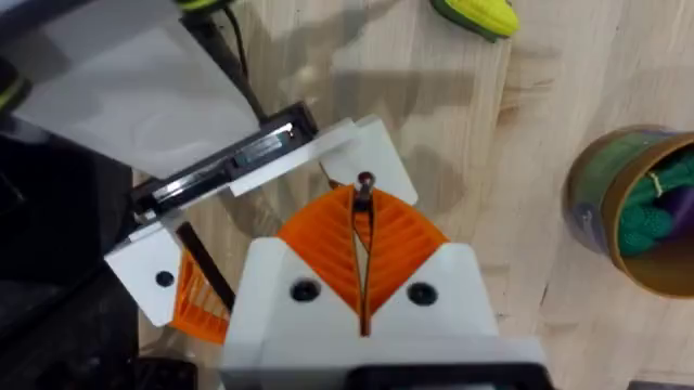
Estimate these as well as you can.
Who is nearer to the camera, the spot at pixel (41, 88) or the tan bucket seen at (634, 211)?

The spot at pixel (41, 88)

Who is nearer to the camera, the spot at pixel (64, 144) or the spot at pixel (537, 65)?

The spot at pixel (537, 65)

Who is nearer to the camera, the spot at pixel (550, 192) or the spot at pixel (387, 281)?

The spot at pixel (387, 281)

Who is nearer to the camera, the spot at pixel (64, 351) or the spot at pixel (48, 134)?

The spot at pixel (48, 134)

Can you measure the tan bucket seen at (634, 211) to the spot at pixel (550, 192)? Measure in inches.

Approximately 3.0 in

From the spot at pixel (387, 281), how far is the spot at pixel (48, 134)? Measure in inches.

Approximately 59.2 in

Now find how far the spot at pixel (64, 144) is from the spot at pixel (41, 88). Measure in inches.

Approximately 56.4 in

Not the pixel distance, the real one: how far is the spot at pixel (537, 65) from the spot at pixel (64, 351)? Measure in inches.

Approximately 77.6 in

